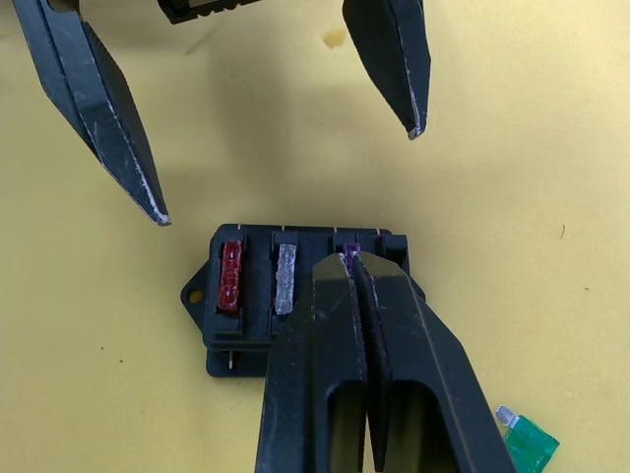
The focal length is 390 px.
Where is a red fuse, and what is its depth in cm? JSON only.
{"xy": [232, 248], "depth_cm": 12.2}
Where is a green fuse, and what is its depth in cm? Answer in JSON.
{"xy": [533, 447], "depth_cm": 11.5}
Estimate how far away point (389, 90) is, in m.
0.116
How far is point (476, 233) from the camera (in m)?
0.143
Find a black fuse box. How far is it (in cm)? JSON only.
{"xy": [239, 335], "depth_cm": 11.4}
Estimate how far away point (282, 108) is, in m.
0.159
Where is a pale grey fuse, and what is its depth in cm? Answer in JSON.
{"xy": [285, 276], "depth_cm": 12.1}
